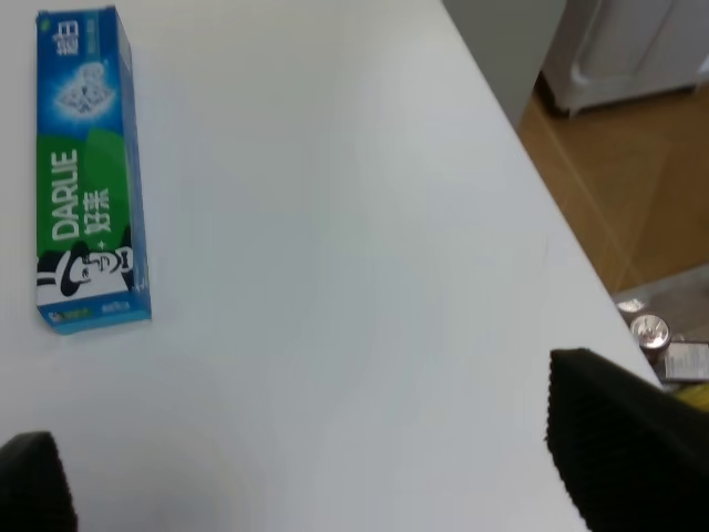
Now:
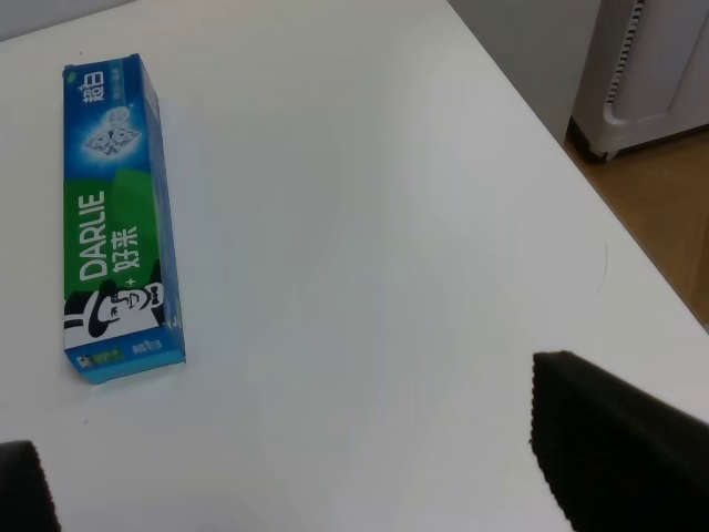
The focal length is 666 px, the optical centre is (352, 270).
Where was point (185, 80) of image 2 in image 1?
[158, 30]
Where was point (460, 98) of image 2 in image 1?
[425, 77]
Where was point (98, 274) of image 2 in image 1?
[69, 234]
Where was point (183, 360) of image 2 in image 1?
[149, 317]
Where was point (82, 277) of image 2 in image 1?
[54, 236]
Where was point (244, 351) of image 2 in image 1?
[206, 314]
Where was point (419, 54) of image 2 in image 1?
[390, 26]
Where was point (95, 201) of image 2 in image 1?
[68, 159]
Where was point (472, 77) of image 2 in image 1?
[439, 56]
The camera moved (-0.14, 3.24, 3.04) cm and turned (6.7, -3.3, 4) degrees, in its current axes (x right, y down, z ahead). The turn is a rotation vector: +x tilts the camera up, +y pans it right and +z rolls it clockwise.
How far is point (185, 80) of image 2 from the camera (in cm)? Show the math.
Match in image 1: (158, 30)
Lens distortion: small
Without the rotation = (158, 30) rotated by (-6.7, 3.3, -4) degrees = (192, 130)
Parallax in y = 130 − 80 = 50 px
Pixels from centre = 130 − 270 = -140 px
Depth = (focal length × move down − pixels from centre × move ahead) ÷ parallax = (666 × 3.24 − (-140) × 3.04) ÷ 50 = (2157.84 − (-425.6)) ÷ 50 = 2583.44 ÷ 50 = 51.7 cm
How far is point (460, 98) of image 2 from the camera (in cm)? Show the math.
Match in image 1: (425, 77)
Lens distortion: small
Without the rotation = (425, 77) rotated by (-6.7, 3.3, -4) degrees = (451, 152)
Parallax in y = 152 − 98 = 54 px
Pixels from centre = 152 − 270 = -118 px
Depth = (focal length × move down − pixels from centre × move ahead) ÷ parallax = (666 × 3.24 − (-118) × 3.04) ÷ 54 = (2157.84 − (-358.72)) ÷ 54 = 2516.56 ÷ 54 = 46.6 cm
